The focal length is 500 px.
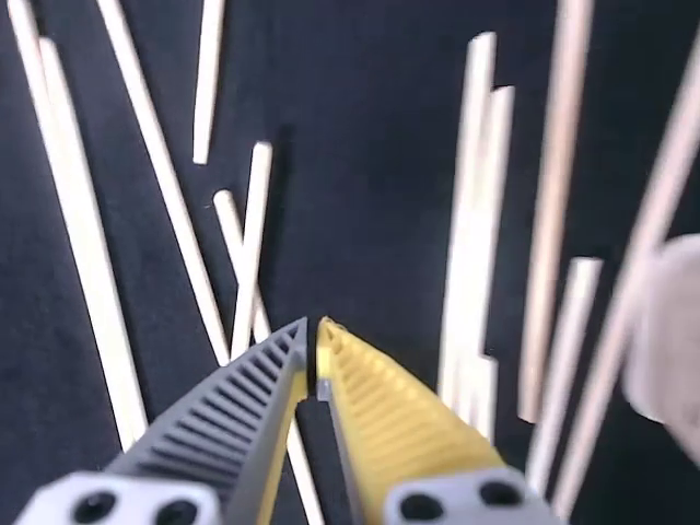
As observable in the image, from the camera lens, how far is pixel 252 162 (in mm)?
162

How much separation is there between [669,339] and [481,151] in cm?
9.5

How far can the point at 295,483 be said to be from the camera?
202mm

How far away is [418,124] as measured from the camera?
156 millimetres

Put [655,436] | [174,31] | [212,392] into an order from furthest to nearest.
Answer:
[655,436] > [174,31] > [212,392]

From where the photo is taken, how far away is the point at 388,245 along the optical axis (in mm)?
169

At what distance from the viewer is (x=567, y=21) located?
0.145m

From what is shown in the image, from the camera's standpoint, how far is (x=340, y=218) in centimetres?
16.7

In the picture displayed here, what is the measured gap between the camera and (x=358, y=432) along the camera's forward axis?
95mm

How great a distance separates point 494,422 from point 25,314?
0.180 m

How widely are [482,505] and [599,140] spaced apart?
0.126m

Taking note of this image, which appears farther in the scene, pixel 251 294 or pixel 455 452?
pixel 251 294

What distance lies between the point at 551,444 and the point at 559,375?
0.100ft

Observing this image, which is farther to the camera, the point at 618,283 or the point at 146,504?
the point at 618,283

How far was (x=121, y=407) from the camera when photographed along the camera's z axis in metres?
0.194

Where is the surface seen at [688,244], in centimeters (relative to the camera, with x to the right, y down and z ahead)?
(11.7, -0.4, 16.6)

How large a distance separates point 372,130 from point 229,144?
4.6 cm

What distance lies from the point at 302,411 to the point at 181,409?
4.02 inches

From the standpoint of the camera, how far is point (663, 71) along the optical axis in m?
0.149

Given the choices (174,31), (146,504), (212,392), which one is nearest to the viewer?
(146,504)

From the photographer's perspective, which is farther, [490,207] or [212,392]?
[490,207]

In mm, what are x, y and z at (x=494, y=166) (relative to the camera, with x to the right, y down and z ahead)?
(50, -29, 160)

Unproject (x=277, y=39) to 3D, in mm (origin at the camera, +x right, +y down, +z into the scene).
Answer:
(-18, -64, 149)
